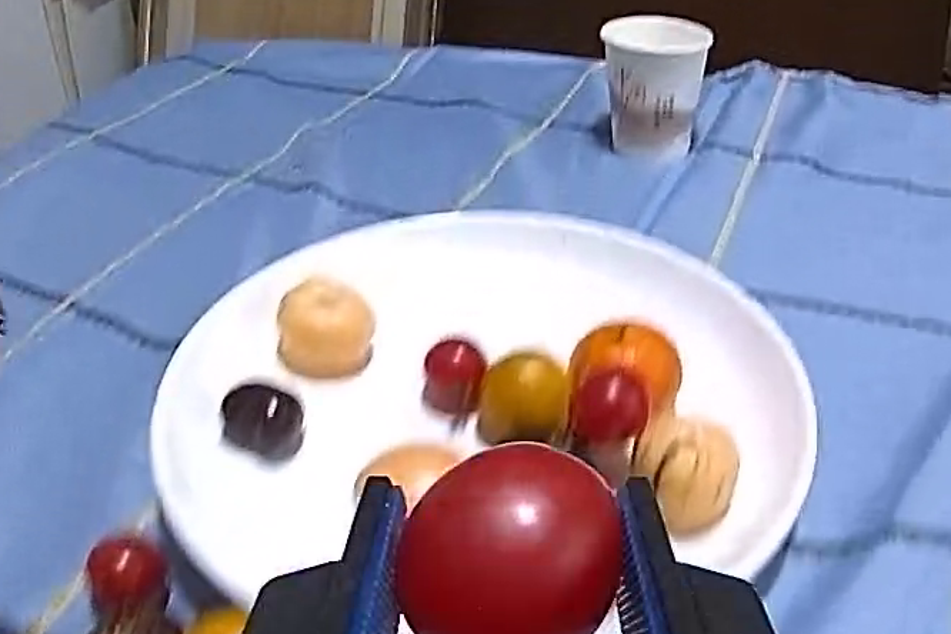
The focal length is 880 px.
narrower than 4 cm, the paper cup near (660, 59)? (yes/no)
no

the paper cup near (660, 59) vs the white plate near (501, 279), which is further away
the paper cup

